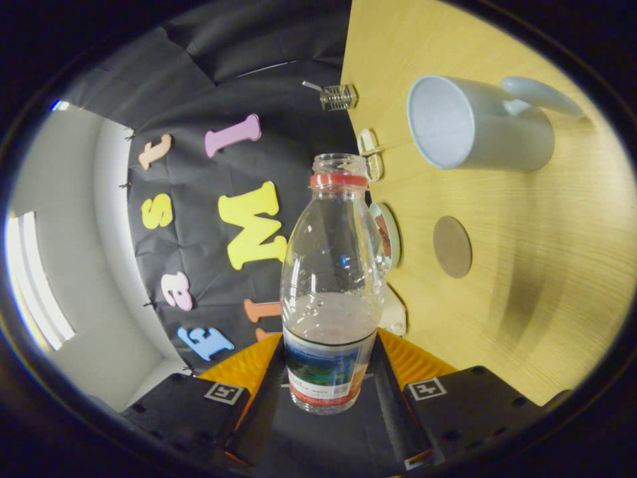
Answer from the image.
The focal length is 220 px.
**Checking: how far is the round brown coaster seen at (452, 246) from my camera right now?**
299 millimetres.

**How far off is point (236, 157) from whoever took this picture?**
844 millimetres.

**For this image, determine the depth of the pale grey mug seen at (475, 122).**
63 millimetres.

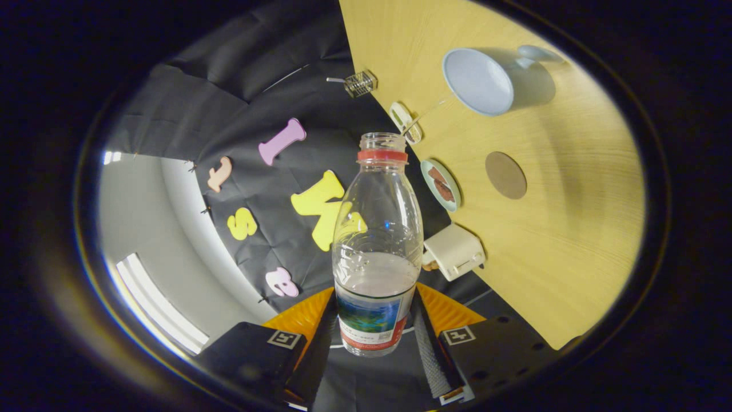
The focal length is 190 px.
**Checking: how far is point (333, 209) from my camera right now?**
865 millimetres.

**How far off is the round brown coaster seen at (505, 175) from whoever took this picture?**
278 millimetres.

**For this image, determine the depth of the small teal plate seen at (441, 185).**
577 millimetres.

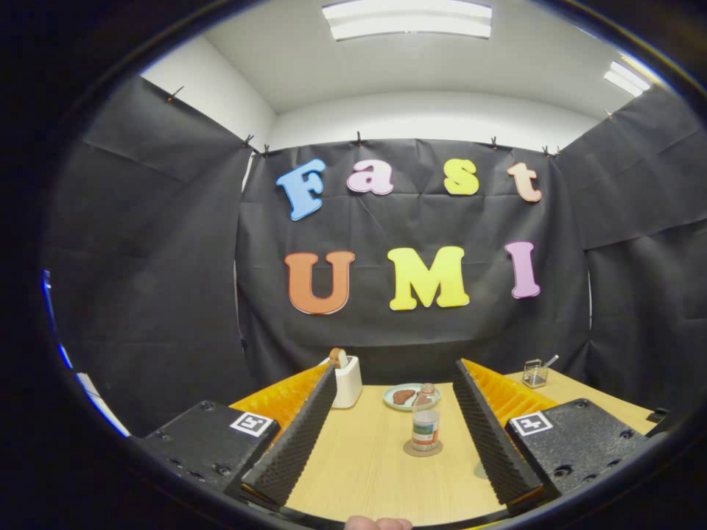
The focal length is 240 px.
**Checking: how far is the round brown coaster seen at (414, 453) from my camera right now?**
376 millimetres.

**How far off is point (577, 227) from whoever took this picture?**
922 millimetres.

**For this image, determine the depth of the pale plate seen at (409, 397).**
670 millimetres.

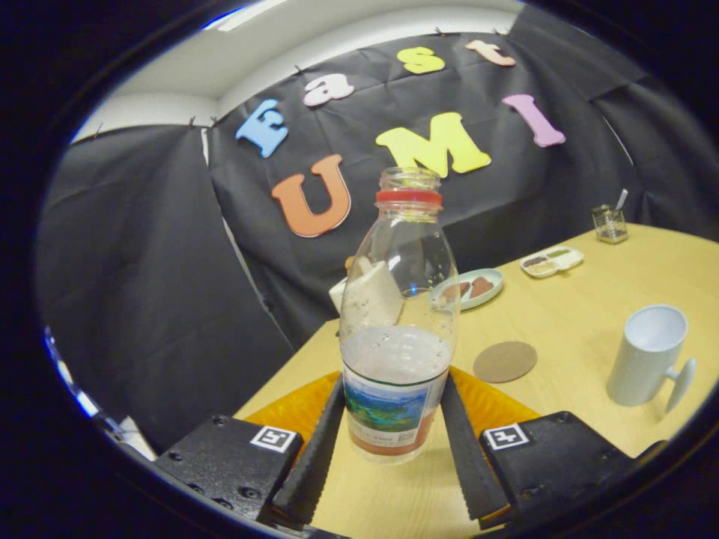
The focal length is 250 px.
**Checking: how far is the white divided dish seen at (552, 261) from my camera right now?**
467 millimetres.

**How far off is point (551, 180) from whoever took this picture?**
626 millimetres.

**For this image, determine the depth of the round brown coaster seen at (504, 360).**
278 millimetres.

